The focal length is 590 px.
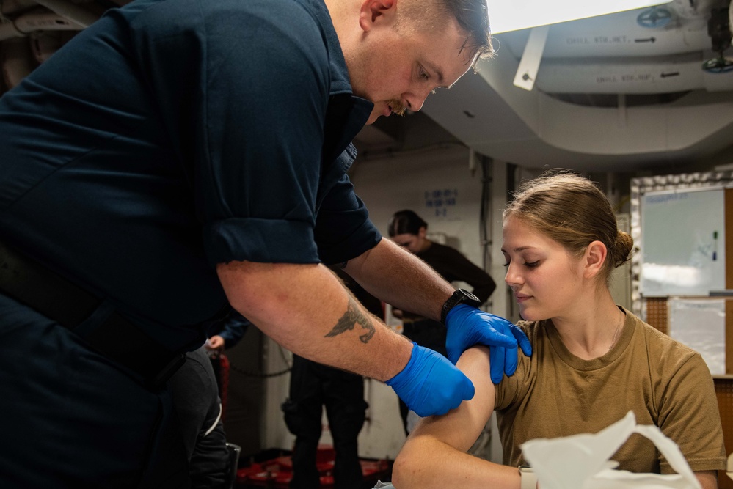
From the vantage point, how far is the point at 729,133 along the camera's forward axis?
154 inches

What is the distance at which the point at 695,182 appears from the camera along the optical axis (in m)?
3.85

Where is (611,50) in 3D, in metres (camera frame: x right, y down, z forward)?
(1.45, -1.15, 3.49)

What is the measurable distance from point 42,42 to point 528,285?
2971mm

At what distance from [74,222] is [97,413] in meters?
0.25

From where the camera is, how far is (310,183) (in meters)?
0.78

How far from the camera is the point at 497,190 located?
482cm

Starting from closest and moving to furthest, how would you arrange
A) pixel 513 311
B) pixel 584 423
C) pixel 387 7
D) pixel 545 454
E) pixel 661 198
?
pixel 545 454
pixel 387 7
pixel 584 423
pixel 661 198
pixel 513 311

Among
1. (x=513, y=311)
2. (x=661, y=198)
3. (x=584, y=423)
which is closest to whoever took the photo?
(x=584, y=423)

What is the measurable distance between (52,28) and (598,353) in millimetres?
2874

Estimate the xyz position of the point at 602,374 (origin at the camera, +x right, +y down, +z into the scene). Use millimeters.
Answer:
(524, 288, 1307)

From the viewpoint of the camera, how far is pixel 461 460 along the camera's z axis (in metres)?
1.04

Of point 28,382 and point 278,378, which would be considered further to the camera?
point 278,378

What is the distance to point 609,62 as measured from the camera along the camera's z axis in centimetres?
362

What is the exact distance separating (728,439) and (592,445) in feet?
12.0

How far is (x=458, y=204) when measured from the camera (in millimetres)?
4969

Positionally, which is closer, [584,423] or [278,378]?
[584,423]

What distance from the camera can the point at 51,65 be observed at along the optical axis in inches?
32.2

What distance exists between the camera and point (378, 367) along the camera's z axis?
0.89 m

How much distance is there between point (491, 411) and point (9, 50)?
331 centimetres

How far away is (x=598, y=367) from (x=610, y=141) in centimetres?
319

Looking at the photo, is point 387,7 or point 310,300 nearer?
point 310,300

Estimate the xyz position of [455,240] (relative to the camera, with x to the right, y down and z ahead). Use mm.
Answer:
(748, -31, 4965)
